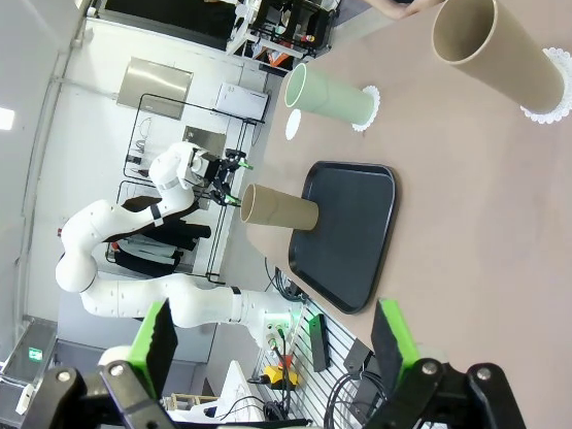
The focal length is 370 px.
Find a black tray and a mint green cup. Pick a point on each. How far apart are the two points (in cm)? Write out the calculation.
Black tray: pixel (337, 257), depth ≈ 69.8 cm
Mint green cup: pixel (311, 92), depth ≈ 64.0 cm
Offset in the image plane ≈ 31.0 cm
Depth offset = 69.8 - 64.0 = 5.8 cm
Total distance = sqrt(offset in the image plane^2 + depth offset^2) = sqrt(31.0^2 + 5.8^2) = 31.5 cm
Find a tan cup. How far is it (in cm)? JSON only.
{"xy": [491, 42], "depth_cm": 24.4}
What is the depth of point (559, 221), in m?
0.290
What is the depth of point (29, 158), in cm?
372.2
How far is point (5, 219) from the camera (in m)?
3.344
